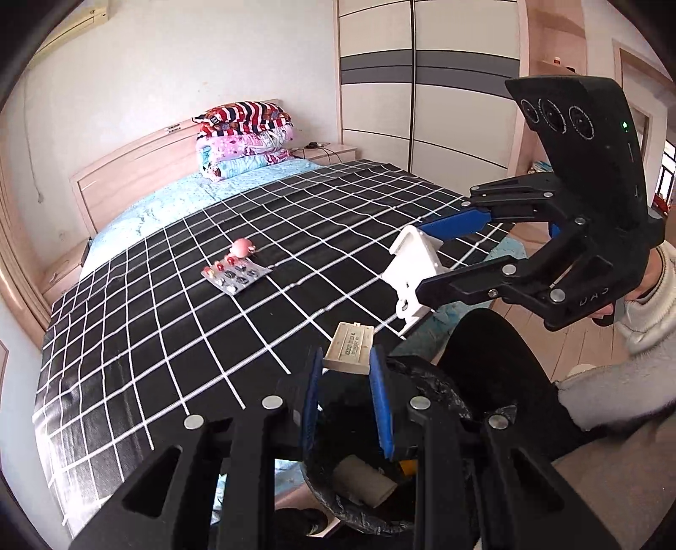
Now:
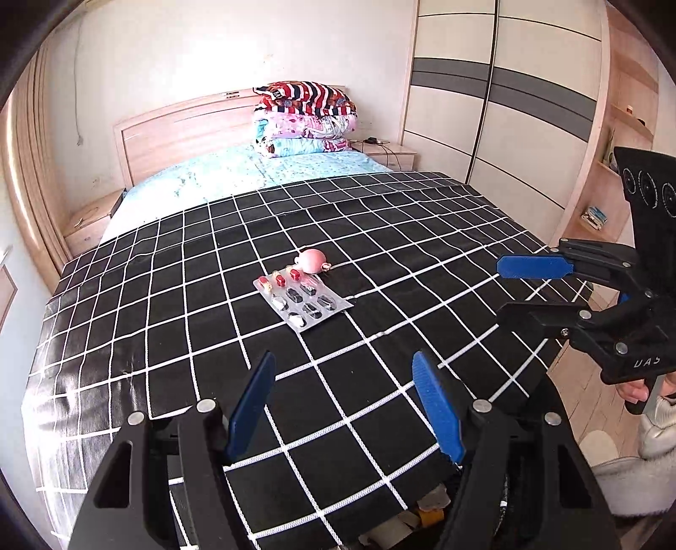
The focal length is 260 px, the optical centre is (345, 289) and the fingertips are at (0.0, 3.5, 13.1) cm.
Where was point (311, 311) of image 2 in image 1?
[242, 281]
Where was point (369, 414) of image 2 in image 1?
[284, 340]
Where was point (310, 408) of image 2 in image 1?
[240, 341]
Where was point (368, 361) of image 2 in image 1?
[283, 304]
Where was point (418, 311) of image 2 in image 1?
[324, 264]
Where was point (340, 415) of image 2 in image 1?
[263, 343]
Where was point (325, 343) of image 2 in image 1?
[252, 299]
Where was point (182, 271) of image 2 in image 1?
[149, 279]
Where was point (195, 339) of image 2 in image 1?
[161, 319]
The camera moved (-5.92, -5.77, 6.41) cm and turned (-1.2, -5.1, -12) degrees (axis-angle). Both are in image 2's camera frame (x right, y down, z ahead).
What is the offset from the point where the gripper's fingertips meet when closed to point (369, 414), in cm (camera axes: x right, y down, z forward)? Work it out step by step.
Same point in image 1: (284, 340)
Lens distortion: too large to triangulate
Depth ~ 16.8 cm
Right of the camera ~ 1.7 cm
Down from the camera ~ 8.8 cm
Offset = (right, down, depth) - fingertips = (1.7, 8.8, 16.8) - (0.0, 3.5, 13.1) = (1.7, 5.3, 3.7) cm
Between the fingers? no
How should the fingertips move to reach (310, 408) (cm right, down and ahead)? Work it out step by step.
Same point in image 1: (240, 341)
Lens distortion: small
Corrected for the turn = (240, 341) rotated by (1.2, 5.1, 12) degrees = (259, 314)
Shift in y = 314 - 408 = -94 px
Pixels from centre = 314 - 289 = 25 px
Depth = (focal length * move down - pixels from centre * move ahead) / shift = (260 * (-5.77) - 25 * 6.41) / (-94) = (-1500.2 - 160.25) / (-94) = -1660.45 / (-94) = 17.7 cm
Right of the camera ~ -2.6 cm
Down from the camera ~ 8.8 cm
Offset = (right, down, depth) - fingertips = (-2.6, 8.8, 17.7) - (0.0, 3.5, 13.1) = (-2.6, 5.3, 4.6) cm
Between the fingers? no
